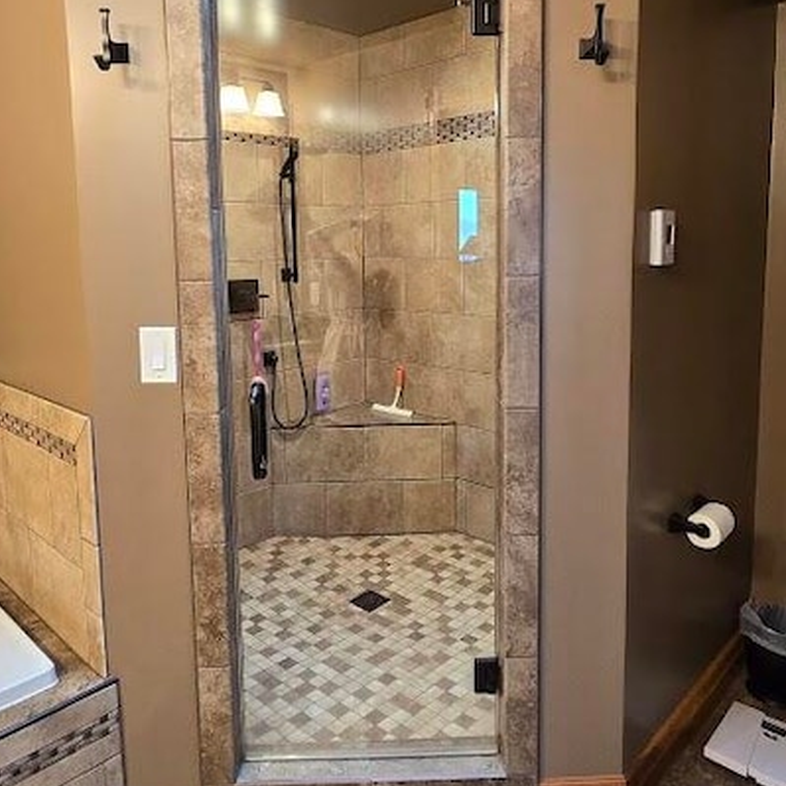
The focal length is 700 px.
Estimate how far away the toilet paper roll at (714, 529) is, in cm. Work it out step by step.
Edges: (711, 501), (711, 551)
Actual size ≈ 13.5 cm
Size in pixels = 551 − 501 = 50 px
Depth = focal length × actual size ÷ size in pixels = 700 × 13.5 ÷ 50 = 189.0 cm
